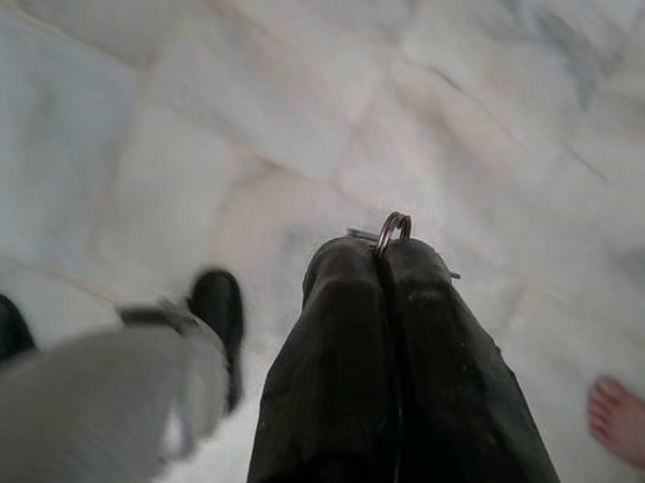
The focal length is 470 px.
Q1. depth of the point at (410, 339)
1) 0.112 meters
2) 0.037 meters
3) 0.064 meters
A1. 3

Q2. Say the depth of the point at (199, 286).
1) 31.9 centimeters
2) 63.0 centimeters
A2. 2

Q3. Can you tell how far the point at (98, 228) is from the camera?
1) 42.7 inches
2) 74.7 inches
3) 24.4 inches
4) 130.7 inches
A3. 3

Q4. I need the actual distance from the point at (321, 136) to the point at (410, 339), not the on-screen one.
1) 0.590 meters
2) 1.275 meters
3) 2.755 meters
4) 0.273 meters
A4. 1

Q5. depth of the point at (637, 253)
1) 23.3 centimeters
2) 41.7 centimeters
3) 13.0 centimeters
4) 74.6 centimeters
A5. 4

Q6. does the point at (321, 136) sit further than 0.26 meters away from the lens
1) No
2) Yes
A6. 2

